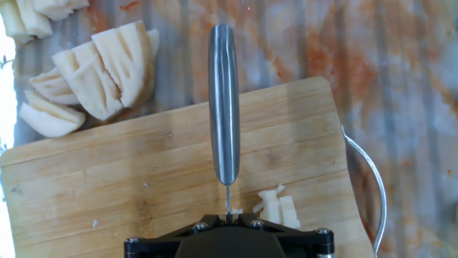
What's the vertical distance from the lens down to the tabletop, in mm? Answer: It's 331 millimeters up.
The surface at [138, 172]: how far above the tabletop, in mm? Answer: It's 18 millimeters up.
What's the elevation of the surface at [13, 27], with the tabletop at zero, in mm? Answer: It's 23 millimeters up.
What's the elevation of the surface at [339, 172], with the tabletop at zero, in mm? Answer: Its height is 17 millimeters.
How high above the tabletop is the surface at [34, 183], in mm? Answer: It's 19 millimeters up.
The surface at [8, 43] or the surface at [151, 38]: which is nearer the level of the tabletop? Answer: It's the surface at [8, 43].
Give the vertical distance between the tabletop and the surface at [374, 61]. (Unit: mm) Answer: Its height is 0 millimeters.
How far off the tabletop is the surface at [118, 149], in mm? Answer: It's 18 millimeters up.
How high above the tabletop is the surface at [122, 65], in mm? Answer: It's 40 millimeters up.
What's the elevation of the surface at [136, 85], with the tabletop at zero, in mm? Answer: Its height is 31 millimeters.
